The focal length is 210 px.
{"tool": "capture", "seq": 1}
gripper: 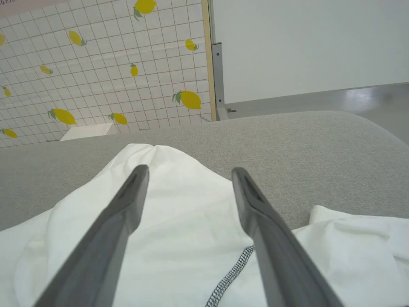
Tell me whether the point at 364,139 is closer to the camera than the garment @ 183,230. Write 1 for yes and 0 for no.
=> 0
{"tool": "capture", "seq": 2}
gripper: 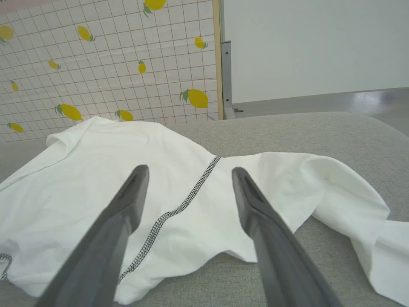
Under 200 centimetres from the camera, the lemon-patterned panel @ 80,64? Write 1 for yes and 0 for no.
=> 1
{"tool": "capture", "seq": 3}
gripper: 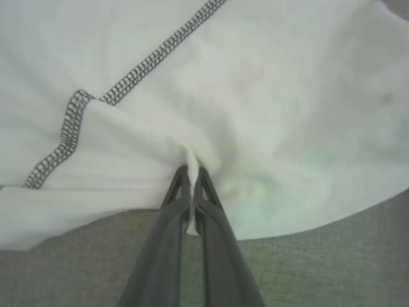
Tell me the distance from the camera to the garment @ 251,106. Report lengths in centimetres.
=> Around 11.3 centimetres
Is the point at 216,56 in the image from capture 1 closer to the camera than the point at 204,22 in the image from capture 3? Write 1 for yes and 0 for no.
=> 0
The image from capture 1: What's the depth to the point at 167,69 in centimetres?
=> Around 79.9 centimetres
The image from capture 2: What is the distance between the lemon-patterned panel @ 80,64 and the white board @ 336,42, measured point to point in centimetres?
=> Around 106.0 centimetres
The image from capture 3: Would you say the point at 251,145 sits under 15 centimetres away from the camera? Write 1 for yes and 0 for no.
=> 1
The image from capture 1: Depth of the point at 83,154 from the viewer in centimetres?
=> Around 36.3 centimetres
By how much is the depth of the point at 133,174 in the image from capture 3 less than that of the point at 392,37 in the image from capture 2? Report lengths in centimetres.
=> 80.7 centimetres
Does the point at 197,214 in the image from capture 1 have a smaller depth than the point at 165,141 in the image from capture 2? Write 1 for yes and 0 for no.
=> 1
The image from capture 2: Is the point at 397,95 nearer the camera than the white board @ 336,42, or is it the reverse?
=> The white board @ 336,42
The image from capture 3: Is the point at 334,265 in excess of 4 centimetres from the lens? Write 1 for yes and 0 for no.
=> 1
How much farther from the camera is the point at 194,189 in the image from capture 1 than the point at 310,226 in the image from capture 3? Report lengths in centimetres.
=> 15.1 centimetres
